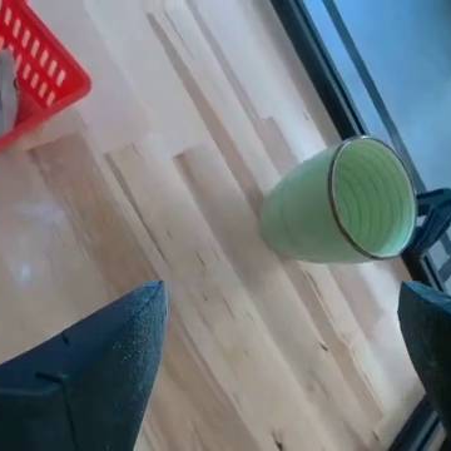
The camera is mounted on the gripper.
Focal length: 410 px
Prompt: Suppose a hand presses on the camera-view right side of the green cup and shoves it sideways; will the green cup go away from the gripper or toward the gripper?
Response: Toward the gripper

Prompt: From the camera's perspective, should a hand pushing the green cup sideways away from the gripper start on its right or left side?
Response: Left

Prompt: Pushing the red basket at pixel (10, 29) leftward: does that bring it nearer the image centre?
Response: No

